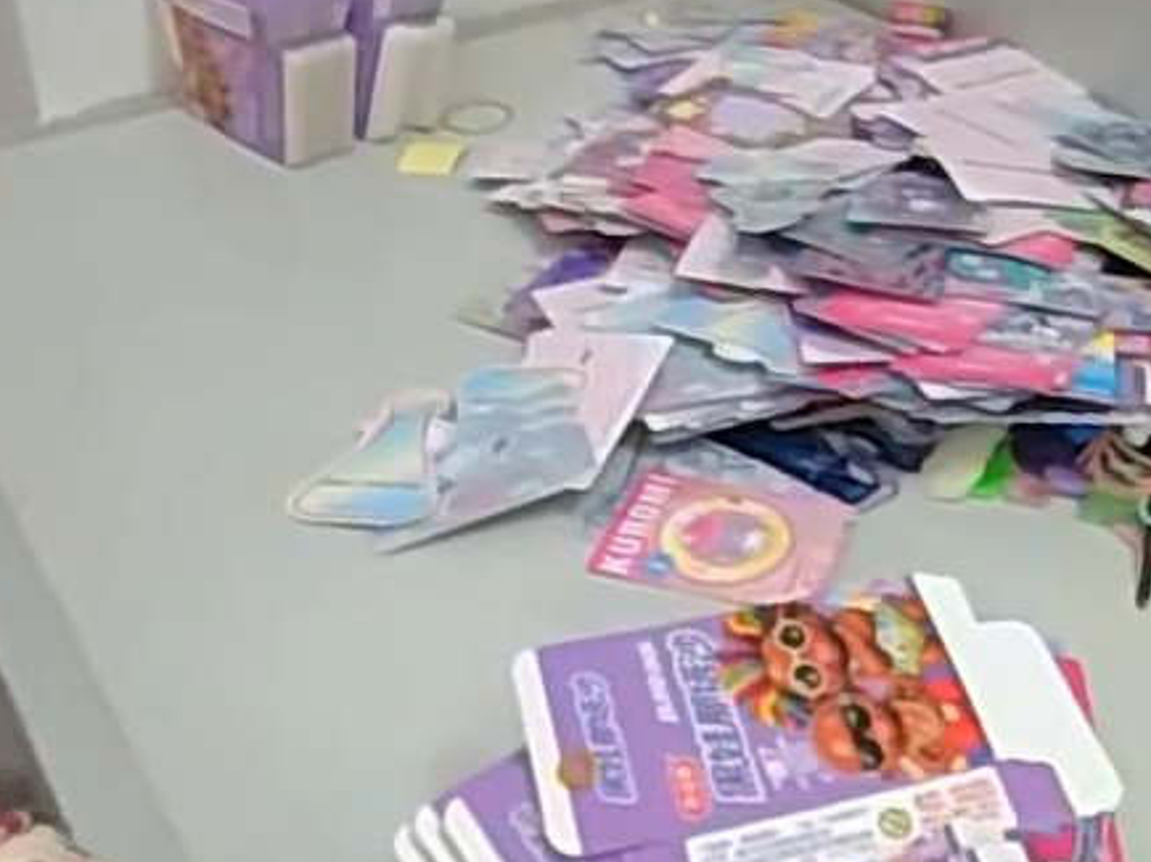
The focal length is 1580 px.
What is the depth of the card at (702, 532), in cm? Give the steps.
Opposite edges: (609, 515), (839, 555)
Physical span ≈ 8.7 cm
Span in pixels = √((839 - 609)² + (555 - 515)²) = 233 px
Depth = focal length · physical span / span in pixels = 1580 · 8.7 / 233 = 59.0 cm
